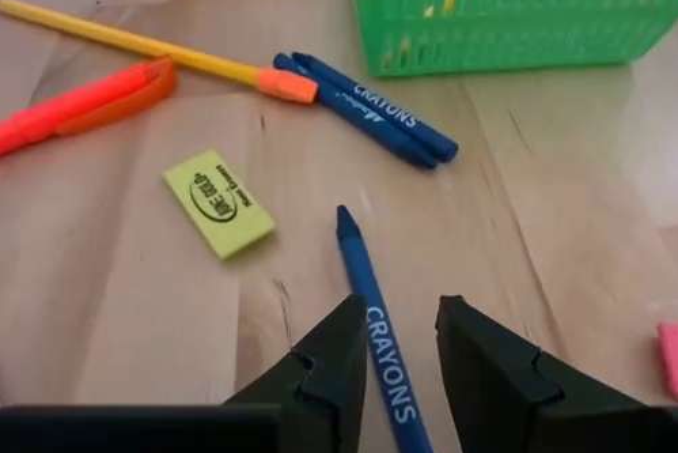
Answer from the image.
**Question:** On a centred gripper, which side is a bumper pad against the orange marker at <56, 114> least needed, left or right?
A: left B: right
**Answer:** B

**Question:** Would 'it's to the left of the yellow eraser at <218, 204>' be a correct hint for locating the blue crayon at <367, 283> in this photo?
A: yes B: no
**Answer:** B

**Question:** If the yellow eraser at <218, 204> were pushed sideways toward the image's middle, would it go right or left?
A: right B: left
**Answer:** A

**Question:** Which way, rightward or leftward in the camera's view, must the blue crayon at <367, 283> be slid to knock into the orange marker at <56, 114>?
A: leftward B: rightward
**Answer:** A

